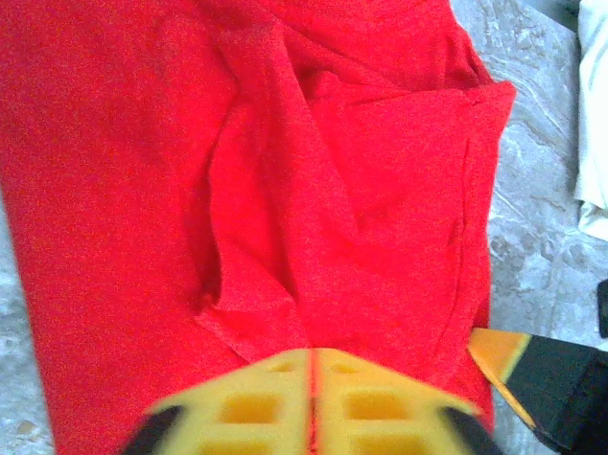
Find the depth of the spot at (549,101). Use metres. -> 0.336
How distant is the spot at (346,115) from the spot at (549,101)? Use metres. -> 0.246
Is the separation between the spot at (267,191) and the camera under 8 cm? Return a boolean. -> False
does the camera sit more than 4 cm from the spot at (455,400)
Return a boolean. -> True
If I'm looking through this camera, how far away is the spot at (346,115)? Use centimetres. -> 20.3
